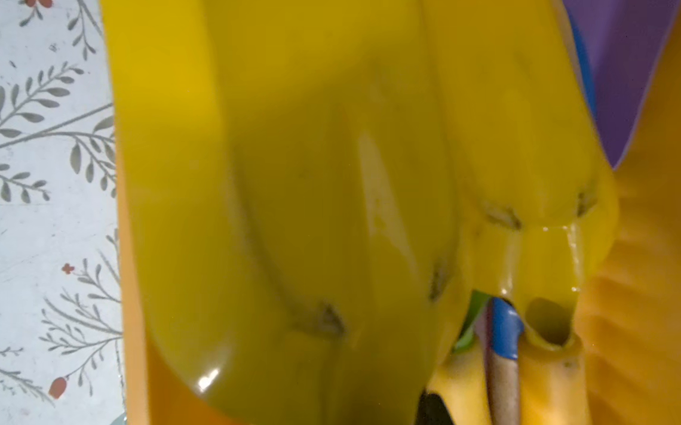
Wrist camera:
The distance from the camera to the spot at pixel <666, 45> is 11.5 cm.
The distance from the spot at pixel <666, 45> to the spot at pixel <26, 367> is 25.8 cm.
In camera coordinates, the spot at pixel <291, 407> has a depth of 6.6 cm.
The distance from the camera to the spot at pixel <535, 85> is 9.3 cm.
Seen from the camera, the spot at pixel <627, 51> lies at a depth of 11.5 cm.
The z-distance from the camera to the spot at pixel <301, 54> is 6.6 cm.
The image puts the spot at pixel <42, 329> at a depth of 17.5 cm.
